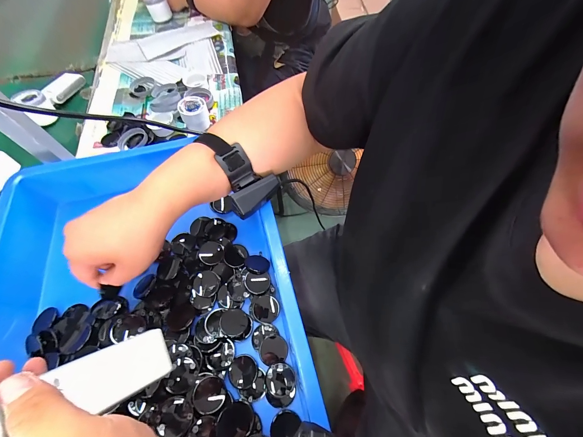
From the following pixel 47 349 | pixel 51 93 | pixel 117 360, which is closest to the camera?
pixel 117 360

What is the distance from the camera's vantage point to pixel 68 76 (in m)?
0.636

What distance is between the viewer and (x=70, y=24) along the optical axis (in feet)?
3.664

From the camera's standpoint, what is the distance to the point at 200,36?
716 millimetres

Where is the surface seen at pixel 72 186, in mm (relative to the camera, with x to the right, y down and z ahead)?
(-365, -54, 426)

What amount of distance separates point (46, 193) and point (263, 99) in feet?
1.283

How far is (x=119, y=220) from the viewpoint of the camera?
0.918 feet

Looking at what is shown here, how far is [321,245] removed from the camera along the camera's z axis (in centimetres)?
53.0

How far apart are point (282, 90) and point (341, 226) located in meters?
0.314

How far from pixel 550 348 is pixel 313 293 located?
35.4 centimetres

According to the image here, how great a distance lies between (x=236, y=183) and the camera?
0.334m

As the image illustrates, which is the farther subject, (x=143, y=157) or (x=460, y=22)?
(x=143, y=157)

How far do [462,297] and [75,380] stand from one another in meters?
0.303

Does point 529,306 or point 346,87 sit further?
point 346,87

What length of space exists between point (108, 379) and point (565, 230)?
27.9cm

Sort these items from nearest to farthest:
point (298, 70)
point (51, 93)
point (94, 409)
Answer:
point (94, 409), point (51, 93), point (298, 70)

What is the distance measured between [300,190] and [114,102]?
649 millimetres

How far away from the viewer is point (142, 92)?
0.608 metres

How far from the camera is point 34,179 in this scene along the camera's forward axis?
40.1 centimetres

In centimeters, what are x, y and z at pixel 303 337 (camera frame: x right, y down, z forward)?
(1.4, 13.6, 29.2)

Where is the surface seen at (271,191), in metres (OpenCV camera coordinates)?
(-0.026, -0.037, 0.344)

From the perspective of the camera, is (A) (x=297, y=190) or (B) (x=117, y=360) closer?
(B) (x=117, y=360)

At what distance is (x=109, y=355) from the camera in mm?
198
